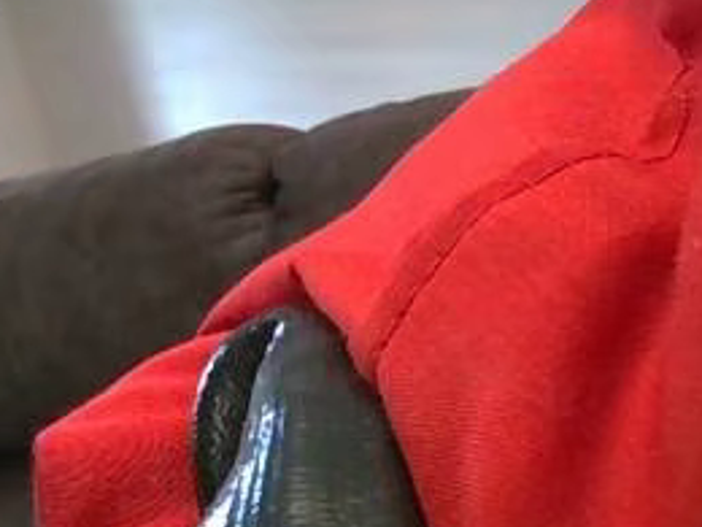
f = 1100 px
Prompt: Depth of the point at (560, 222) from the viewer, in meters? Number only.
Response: 0.070

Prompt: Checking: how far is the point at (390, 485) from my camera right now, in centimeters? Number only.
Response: 6.3

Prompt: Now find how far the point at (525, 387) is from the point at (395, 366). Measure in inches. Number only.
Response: 0.4

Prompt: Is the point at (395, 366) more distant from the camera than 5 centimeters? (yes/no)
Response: yes

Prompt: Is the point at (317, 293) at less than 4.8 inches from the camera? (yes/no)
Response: yes

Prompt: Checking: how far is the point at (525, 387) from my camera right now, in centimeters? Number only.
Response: 6.3

